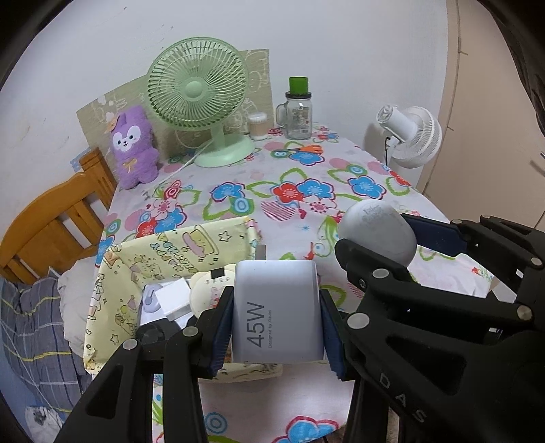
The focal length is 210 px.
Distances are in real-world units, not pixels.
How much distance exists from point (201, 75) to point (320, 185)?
12.85 inches

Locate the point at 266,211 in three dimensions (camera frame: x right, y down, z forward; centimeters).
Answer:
(-1.4, -4.7, 36.4)

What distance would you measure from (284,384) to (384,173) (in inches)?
18.49

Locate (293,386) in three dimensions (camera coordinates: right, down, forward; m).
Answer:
(0.021, 0.162, 0.187)

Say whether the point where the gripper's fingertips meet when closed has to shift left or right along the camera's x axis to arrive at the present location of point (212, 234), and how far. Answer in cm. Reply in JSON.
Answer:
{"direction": "left", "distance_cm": 6.8}

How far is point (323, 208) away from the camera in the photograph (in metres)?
0.361

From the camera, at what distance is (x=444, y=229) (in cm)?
9.3

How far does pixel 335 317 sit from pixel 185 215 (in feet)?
1.182

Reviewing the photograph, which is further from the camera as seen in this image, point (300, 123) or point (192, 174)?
point (300, 123)

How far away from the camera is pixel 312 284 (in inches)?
4.20

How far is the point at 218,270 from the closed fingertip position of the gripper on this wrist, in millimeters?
134

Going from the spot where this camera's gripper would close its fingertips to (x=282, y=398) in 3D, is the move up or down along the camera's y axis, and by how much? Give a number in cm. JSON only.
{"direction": "down", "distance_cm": 13.9}

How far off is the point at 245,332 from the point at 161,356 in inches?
1.63

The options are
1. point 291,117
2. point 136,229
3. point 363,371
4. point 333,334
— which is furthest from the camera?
point 291,117

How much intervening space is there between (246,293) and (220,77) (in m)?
0.397

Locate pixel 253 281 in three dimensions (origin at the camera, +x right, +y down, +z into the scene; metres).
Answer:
(-0.011, 0.023, 0.107)

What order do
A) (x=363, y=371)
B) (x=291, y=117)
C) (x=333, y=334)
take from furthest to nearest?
1. (x=291, y=117)
2. (x=333, y=334)
3. (x=363, y=371)

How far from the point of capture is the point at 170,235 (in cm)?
21.3

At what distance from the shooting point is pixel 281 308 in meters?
0.099

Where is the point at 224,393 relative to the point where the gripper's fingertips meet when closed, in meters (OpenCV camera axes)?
(-0.056, 0.139, 0.053)

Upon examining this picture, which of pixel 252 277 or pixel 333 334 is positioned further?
pixel 252 277

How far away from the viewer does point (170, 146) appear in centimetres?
53.8

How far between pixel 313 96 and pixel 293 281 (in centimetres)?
72.2

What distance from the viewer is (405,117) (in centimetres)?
59.1

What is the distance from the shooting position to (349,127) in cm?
74.0

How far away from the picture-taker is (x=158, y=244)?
0.214m
